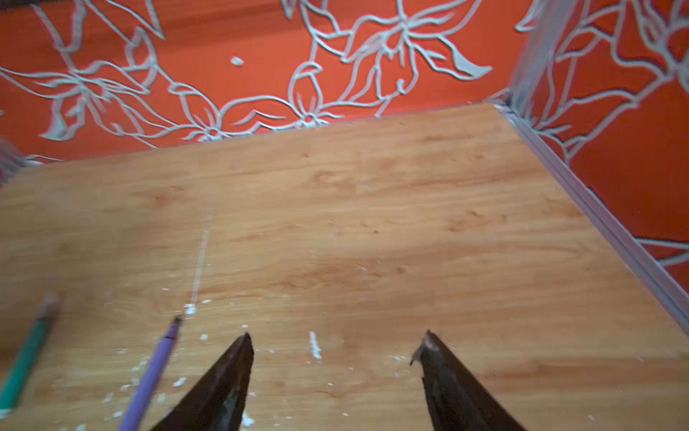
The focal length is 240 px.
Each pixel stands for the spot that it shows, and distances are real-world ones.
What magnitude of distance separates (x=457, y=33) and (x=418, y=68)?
8.2 centimetres

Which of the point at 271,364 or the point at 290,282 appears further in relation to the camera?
the point at 290,282

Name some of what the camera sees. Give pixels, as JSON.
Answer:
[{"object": "metal rail", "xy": [596, 208]}]

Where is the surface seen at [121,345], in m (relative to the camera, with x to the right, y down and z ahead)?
(-0.266, 0.159, 0.298)

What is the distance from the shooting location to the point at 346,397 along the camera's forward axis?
240 millimetres

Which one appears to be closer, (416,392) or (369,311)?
(416,392)

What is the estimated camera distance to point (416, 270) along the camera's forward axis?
12.20 inches

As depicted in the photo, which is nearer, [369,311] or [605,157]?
[369,311]

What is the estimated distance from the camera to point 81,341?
1.010 ft

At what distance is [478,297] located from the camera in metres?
0.282

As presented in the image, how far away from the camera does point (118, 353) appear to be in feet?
0.962

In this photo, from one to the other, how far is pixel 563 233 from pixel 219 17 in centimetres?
61.8

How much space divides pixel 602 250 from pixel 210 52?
67.5 cm

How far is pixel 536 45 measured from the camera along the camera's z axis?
0.459m

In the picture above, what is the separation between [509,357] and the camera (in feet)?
0.798

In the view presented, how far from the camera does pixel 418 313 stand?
27.8 centimetres

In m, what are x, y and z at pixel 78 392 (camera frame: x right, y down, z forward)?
(-0.292, 0.196, 0.273)

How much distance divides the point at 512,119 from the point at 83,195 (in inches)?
35.35
